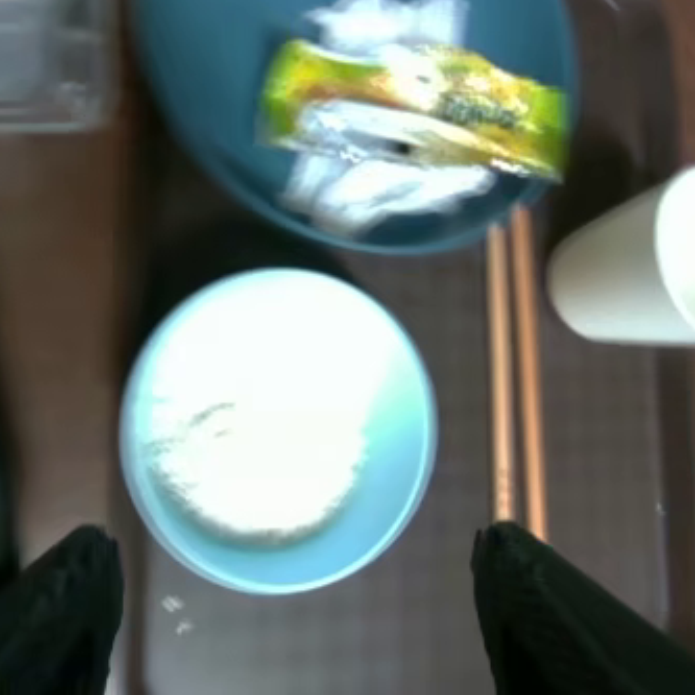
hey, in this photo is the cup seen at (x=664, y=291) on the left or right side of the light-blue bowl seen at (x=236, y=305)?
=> right
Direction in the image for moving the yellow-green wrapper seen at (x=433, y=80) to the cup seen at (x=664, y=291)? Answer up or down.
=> down
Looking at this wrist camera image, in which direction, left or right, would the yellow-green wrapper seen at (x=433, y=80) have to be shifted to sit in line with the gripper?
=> left
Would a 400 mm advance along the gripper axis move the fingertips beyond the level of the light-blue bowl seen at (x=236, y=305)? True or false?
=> true
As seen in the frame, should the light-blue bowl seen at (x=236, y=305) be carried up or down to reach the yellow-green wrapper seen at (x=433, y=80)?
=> up
